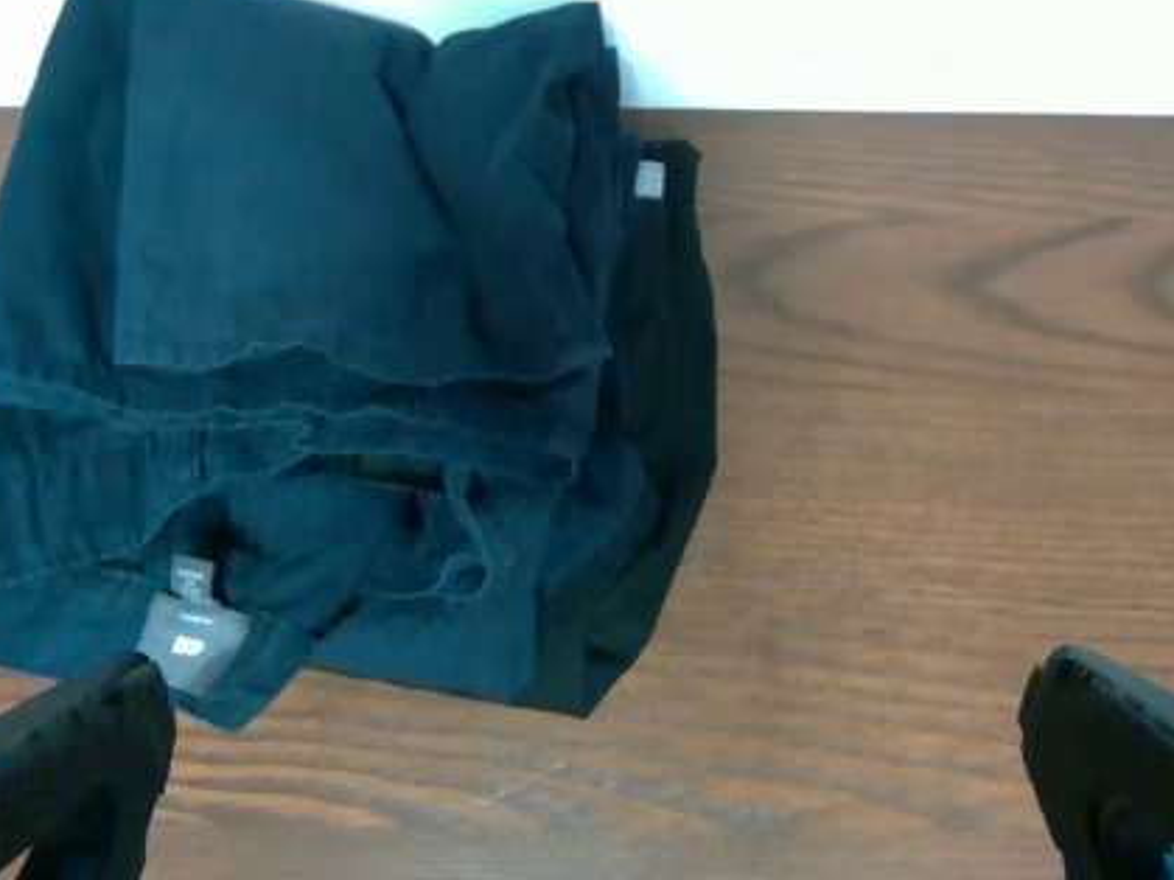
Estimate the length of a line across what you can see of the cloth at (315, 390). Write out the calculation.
Physical size ≈ 26.7 cm
Opposite edges: (282, 688), (357, 14)
Size in pixels = sqrt((357 - 282)^2 + (688 - 14)^2) = 678 px
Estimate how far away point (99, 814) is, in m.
0.083
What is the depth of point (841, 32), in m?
0.438
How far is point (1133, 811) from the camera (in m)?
0.077
